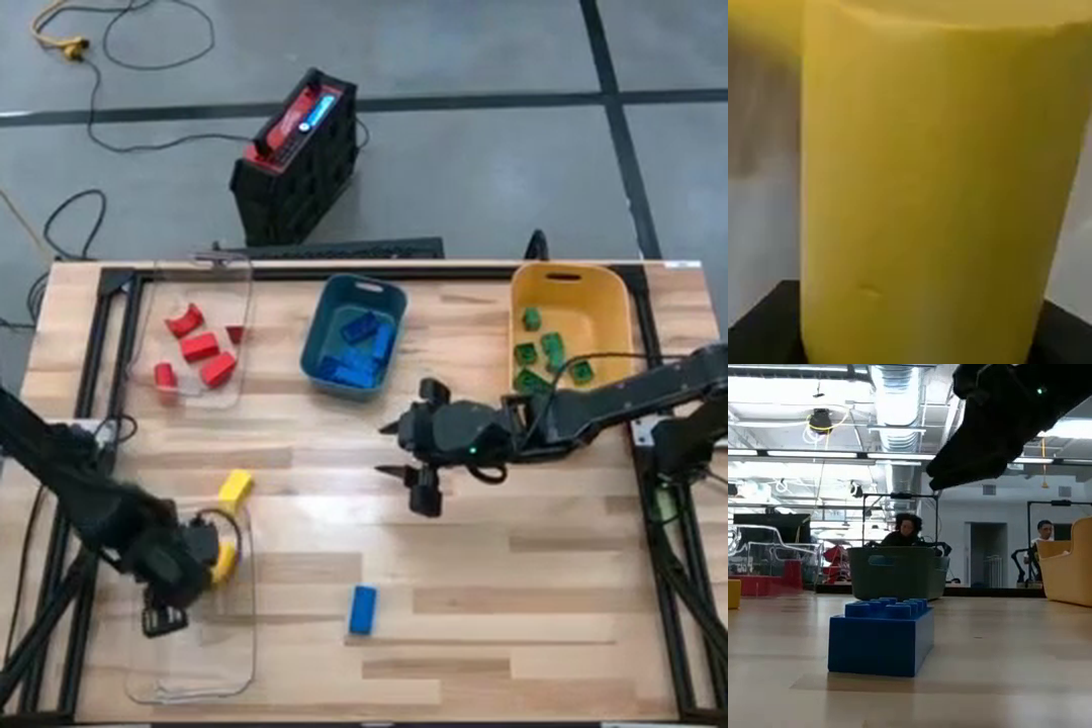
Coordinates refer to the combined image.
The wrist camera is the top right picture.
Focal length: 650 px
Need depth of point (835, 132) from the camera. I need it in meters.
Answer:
Its depth is about 0.065 meters.
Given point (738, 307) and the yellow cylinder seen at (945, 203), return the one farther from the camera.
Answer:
Point (738, 307), I'd say.
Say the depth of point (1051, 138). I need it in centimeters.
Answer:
Around 6.3 centimeters.
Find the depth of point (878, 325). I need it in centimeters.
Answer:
Around 7.1 centimeters.
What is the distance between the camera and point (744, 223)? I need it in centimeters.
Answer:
Around 16.0 centimeters.
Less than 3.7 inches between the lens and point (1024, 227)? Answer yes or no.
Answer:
yes
